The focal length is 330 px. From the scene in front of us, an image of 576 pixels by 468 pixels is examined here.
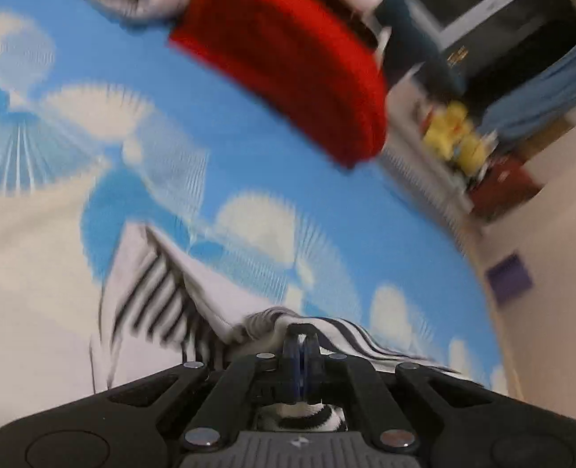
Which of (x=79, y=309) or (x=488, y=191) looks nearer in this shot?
(x=79, y=309)

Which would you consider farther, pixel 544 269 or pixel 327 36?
pixel 544 269

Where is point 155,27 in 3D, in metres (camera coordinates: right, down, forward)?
(-0.294, -0.459, 0.583)

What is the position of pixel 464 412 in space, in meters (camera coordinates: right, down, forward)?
(0.040, 0.040, 0.059)

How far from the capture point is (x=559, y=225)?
4.248 feet

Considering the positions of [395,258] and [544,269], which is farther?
[544,269]

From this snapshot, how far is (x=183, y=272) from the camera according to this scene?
0.941ft

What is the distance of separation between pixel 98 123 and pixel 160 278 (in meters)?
0.219

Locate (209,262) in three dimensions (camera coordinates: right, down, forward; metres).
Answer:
(-0.085, 0.031, 0.351)

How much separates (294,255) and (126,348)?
283mm

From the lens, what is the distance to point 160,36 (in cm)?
57.4

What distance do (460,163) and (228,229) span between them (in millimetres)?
1347

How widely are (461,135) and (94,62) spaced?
146.2 cm

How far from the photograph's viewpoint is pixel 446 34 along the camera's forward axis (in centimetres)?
162.1

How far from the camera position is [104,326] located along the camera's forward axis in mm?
228

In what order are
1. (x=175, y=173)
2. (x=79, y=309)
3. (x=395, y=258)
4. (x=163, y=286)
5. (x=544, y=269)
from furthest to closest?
1. (x=544, y=269)
2. (x=395, y=258)
3. (x=175, y=173)
4. (x=163, y=286)
5. (x=79, y=309)

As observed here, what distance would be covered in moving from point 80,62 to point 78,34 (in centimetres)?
9.5

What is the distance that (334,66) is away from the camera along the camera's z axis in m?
0.619

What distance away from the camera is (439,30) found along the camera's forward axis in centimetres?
161.8

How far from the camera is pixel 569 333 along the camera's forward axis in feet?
3.324

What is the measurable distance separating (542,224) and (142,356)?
1841 millimetres

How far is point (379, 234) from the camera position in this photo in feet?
2.383

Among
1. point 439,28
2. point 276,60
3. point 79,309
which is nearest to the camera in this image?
point 79,309
